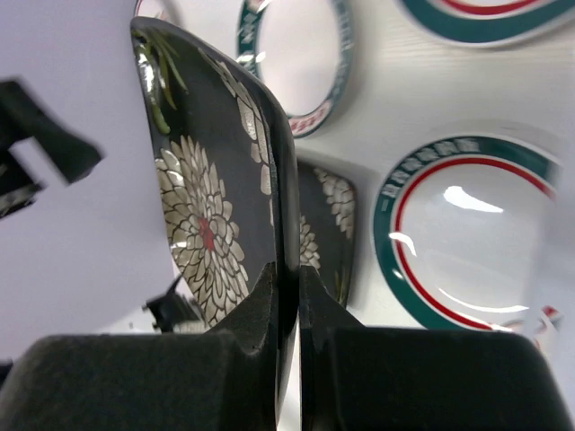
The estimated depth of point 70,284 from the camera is 30.7 inches.
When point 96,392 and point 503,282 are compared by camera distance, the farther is point 503,282.
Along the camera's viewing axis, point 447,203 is 12.9 inches out.
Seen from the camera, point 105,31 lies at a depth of 27.7 inches.
